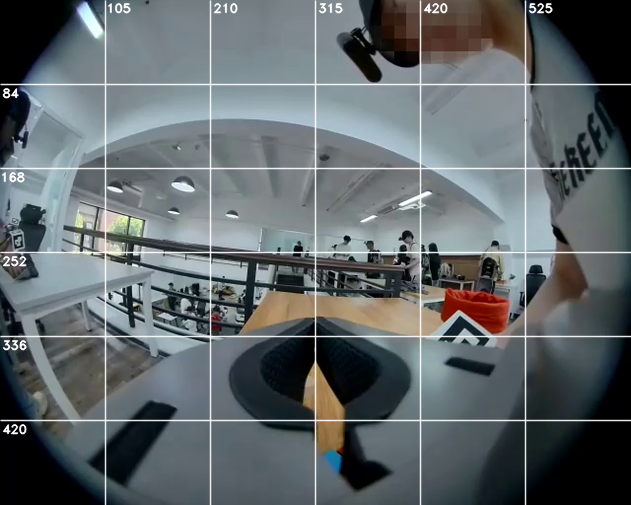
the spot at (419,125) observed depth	1.45m
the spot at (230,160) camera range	3.51m
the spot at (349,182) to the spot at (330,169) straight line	0.84m
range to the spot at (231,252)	1.01m
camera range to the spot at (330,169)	3.97m
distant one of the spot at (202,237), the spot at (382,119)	the spot at (202,237)
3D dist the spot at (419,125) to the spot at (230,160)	4.40m
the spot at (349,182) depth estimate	4.47m
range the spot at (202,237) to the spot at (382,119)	6.31m
